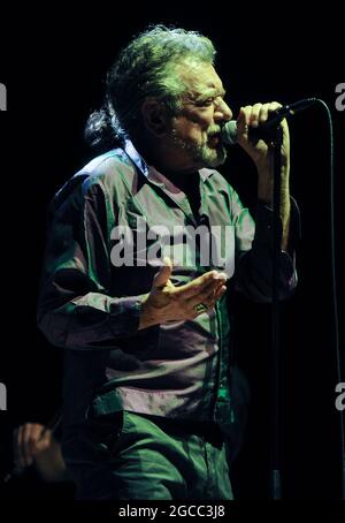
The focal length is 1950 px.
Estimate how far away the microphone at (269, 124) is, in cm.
544.7
